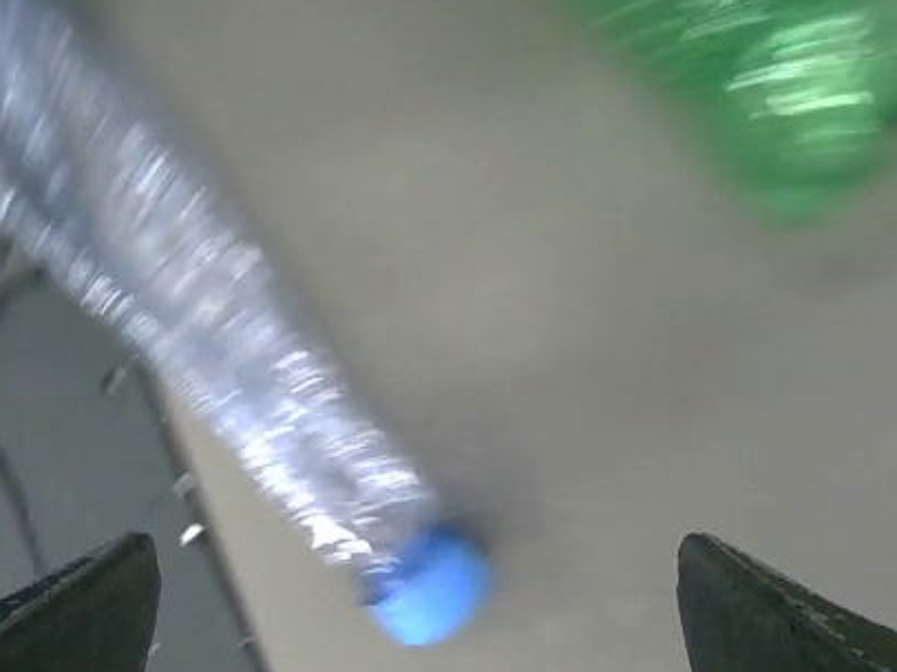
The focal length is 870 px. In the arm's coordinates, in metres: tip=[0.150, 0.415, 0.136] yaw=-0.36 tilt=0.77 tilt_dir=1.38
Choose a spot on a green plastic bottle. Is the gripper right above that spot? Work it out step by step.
Green plastic bottle: at (809, 23)
Where the gripper would land: (485, 461)
Error right in the picture ≈ 0.073 m
Error up in the picture ≈ 0.104 m
Picture right, in the arm's axes = (cos(yaw), sin(yaw)) = (cos(-0.36), sin(-0.36)) = (0.936, -0.352)
Picture up, in the arm's axes = (-sin(yaw), cos(yaw)) = (0.352, 0.936)
Move = error right · picture right + error up · picture up = 0.073 · (0.936, -0.352) + 0.104 · (0.352, 0.936) = (0.105, 0.072) m
Target = tip + move = (0.150, 0.415) + (0.105, 0.072) = (0.255, 0.487) m
Length of the move = √(0.105² + 0.072²) = 0.127 m
Lined up (within 0.02 m)? 0.127 ≥ 0.02, so no
